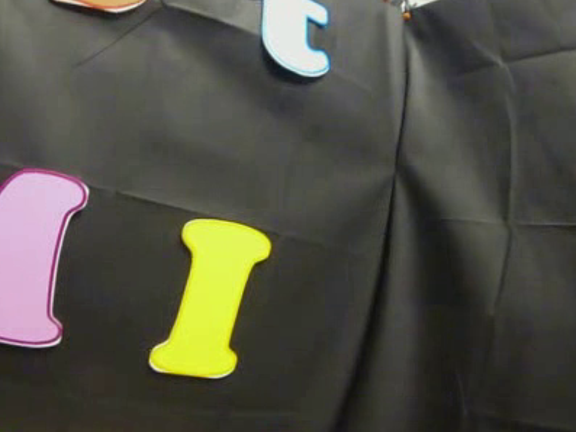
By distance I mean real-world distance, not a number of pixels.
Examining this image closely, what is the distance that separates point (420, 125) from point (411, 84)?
0.12 m

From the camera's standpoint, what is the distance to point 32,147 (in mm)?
635

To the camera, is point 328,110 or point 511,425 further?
point 328,110

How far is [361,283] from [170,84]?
1.822 ft

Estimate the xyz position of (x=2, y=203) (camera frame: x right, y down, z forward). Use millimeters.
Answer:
(-431, -25, 610)

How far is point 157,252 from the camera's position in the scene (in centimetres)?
72.0

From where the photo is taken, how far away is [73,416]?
25.98 inches

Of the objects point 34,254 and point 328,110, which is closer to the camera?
point 34,254

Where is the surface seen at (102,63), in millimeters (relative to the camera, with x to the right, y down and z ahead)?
(-294, -298, 695)

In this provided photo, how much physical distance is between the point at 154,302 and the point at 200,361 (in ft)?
0.48

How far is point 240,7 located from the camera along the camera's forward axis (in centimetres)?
82.1

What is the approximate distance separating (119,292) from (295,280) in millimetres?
315

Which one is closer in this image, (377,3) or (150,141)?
(150,141)

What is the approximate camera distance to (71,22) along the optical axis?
673 millimetres

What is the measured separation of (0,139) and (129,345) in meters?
0.44

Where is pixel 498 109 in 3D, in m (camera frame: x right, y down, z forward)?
(0.423, -0.228, 0.821)

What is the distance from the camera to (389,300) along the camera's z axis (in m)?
0.88

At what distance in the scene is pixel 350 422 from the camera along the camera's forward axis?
863 millimetres

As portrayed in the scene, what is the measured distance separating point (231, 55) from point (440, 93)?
44.5 cm

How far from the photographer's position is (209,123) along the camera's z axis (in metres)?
0.77

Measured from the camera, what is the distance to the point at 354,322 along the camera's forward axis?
2.936ft
